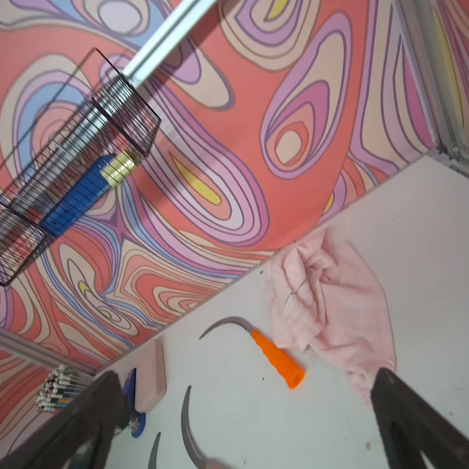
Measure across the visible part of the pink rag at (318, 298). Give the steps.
True size ≈ 24.5 cm
Opposite edges: (268, 265), (394, 348)
Apparent size = √((394 - 268)² + (348 - 265)²) = 151 px
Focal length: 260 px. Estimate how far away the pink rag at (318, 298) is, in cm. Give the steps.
Depth = focal length · true size / apparent size = 260 · 24.5 / 151 = 42.2 cm
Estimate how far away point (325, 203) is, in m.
0.613
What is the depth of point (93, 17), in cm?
41.3
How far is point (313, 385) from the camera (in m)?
0.398
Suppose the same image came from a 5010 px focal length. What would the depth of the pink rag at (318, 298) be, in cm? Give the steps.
Depth = focal length · true size / apparent size = 5010 · 24.5 / 151 = 812.9 cm
